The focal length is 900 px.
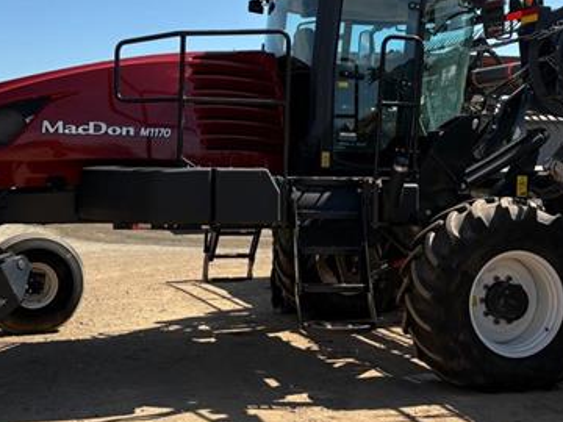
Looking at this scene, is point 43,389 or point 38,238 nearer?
point 43,389

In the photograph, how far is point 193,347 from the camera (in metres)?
7.76

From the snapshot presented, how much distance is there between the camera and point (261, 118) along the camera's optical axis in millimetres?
6611

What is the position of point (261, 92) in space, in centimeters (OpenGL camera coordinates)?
(-15, 89, -666)

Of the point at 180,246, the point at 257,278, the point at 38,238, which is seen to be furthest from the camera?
the point at 180,246

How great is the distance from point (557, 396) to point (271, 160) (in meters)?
2.56

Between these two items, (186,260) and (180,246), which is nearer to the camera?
(186,260)

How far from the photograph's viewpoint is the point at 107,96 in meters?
6.20

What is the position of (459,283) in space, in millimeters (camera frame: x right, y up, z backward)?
(1178, -477, -6013)

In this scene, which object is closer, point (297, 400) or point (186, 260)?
point (297, 400)

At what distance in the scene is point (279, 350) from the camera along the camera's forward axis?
7.57 meters

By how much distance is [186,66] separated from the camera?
641cm

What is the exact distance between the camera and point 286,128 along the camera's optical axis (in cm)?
639

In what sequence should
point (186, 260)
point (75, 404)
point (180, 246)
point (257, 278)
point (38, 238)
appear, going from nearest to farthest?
point (75, 404) < point (38, 238) < point (257, 278) < point (186, 260) < point (180, 246)

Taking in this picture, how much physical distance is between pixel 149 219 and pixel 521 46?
3.29 m

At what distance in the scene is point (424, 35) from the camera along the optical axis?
22.5ft

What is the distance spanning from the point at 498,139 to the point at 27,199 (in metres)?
3.58

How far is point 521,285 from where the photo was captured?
6.39m

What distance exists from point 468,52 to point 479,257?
6.71 ft

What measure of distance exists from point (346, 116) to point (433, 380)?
2.02m

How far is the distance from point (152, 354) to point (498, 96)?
11.8ft

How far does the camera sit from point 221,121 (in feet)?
21.2

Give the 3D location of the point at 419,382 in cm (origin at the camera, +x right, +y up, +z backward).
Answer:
(99, -121, -652)
